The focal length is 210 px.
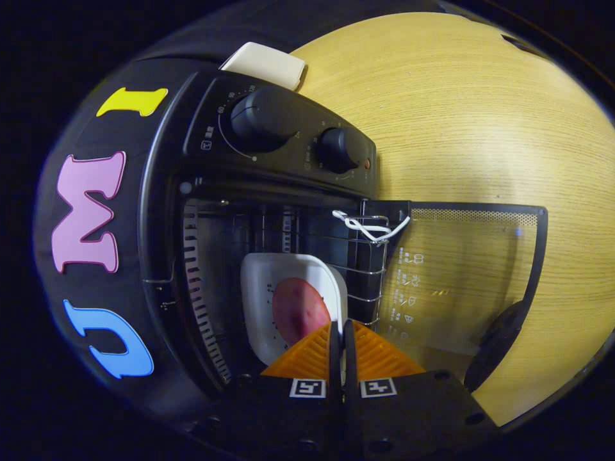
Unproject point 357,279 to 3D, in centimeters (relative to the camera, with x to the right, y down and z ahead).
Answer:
(4.2, 4.9, 17.3)

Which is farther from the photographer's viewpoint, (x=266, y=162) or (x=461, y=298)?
(x=461, y=298)

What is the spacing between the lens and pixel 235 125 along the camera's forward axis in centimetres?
8.2

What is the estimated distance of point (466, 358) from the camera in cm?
13.0

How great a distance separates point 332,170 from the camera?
0.442 ft

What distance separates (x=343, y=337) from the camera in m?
0.119

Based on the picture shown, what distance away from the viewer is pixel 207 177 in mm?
83

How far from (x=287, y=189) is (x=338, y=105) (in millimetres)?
219

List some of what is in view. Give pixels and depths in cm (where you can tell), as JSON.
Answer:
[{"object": "wooden tabletop", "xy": [492, 115], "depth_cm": 11.4}, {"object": "white tray", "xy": [259, 294], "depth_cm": 20.8}, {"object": "toaster oven", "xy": [262, 211]}, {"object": "wire rack", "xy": [364, 256]}, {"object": "white cord", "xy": [371, 231]}]

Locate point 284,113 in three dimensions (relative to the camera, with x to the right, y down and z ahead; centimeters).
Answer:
(-1.4, -6.7, 9.0)

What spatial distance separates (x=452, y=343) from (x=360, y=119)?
0.313 metres

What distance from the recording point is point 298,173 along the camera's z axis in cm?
11.5

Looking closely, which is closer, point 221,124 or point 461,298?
point 221,124

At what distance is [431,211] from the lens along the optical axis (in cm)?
17.0

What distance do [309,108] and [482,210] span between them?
16.8cm

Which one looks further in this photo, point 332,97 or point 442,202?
point 332,97

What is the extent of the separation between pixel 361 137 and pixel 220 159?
104 mm

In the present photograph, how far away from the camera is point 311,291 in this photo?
16.2 centimetres
